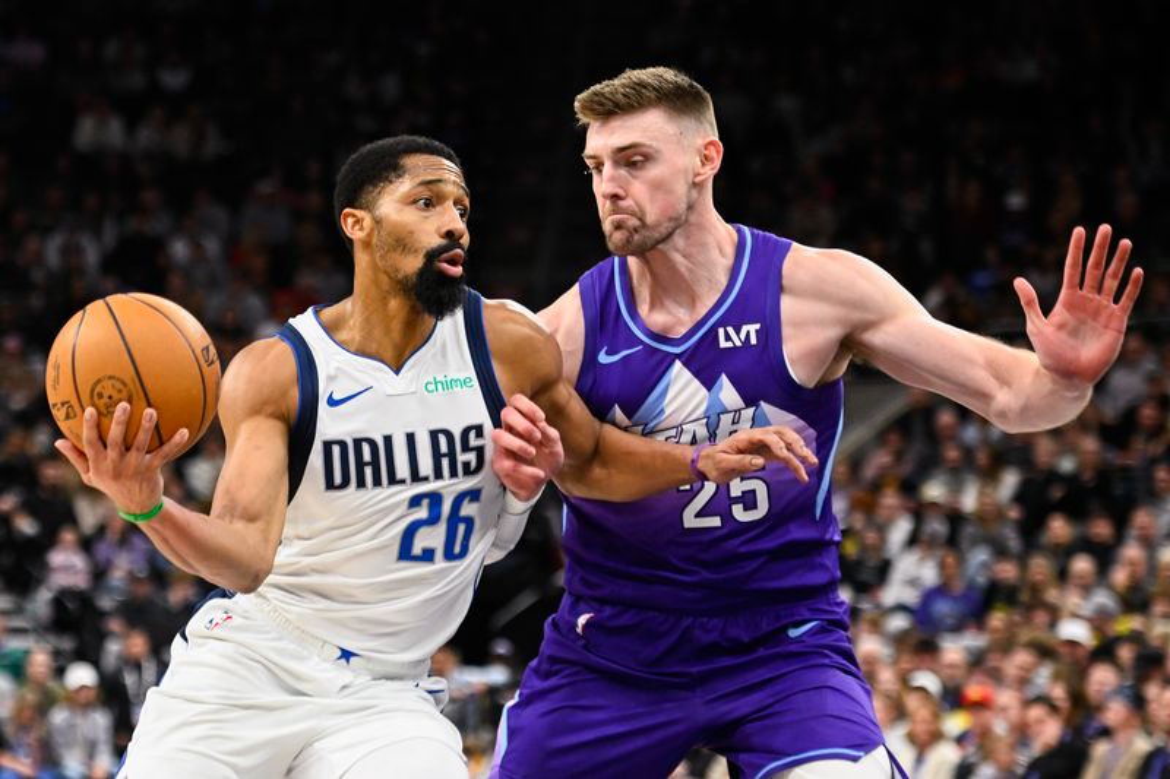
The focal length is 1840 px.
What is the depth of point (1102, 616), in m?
11.680
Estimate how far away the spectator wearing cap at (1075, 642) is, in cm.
1107.8
